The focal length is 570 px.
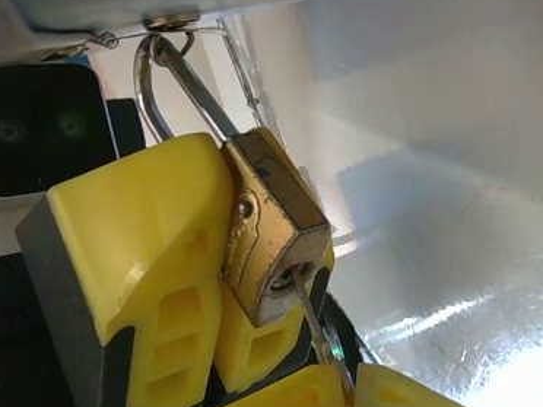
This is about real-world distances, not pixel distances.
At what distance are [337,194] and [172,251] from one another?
172mm

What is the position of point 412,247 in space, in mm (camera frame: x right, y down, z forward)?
(47, 15, 187)

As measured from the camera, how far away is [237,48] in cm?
41.3

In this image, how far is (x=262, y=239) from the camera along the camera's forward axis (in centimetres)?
10.4

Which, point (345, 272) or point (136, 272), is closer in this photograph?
point (136, 272)

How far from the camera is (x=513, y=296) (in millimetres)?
126

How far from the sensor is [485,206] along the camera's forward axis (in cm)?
12.5

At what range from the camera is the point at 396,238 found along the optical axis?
20.0cm

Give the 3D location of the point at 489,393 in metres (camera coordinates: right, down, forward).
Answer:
(0.064, 0.056, 0.163)

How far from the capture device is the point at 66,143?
0.622 feet

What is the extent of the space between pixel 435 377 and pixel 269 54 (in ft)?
0.617

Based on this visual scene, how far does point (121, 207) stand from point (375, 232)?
134 mm

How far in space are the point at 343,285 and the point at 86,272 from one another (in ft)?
0.782

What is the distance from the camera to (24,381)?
0.492ft

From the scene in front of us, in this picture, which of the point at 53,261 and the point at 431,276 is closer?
the point at 53,261

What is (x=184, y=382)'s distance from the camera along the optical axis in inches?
5.02
